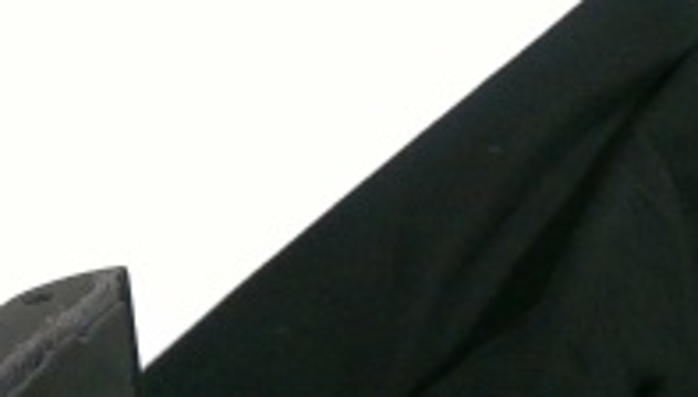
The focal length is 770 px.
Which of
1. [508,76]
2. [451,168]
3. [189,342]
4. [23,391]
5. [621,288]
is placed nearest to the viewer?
[23,391]

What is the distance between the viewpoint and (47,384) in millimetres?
76

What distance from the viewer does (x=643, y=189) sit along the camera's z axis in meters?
0.269

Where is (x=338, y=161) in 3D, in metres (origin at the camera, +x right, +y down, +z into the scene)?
(-0.003, -0.013, 0.270)

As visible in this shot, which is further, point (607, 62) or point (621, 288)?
point (607, 62)

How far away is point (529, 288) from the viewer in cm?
23.4

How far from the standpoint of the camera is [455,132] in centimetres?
28.6

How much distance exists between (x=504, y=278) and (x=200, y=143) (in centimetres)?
11.0

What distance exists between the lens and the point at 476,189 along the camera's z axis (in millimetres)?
269

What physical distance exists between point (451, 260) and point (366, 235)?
29mm

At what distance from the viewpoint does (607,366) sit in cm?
21.5

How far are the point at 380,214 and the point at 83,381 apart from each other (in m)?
0.177

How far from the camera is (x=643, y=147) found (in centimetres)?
27.8

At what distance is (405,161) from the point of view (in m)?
0.273

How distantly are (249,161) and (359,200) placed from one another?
0.128ft

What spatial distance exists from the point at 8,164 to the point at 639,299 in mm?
202

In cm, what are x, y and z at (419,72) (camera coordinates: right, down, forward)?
(2.9, -5.0, 30.8)

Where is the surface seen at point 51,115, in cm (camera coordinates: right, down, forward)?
(-9.4, -2.6, 26.3)

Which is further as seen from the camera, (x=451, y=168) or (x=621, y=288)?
(x=451, y=168)

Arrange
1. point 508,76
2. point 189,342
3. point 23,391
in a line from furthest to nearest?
1. point 508,76
2. point 189,342
3. point 23,391

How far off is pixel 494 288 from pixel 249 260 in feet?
0.251

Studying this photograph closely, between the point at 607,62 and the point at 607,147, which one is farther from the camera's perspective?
the point at 607,62

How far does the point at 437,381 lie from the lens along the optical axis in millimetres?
209
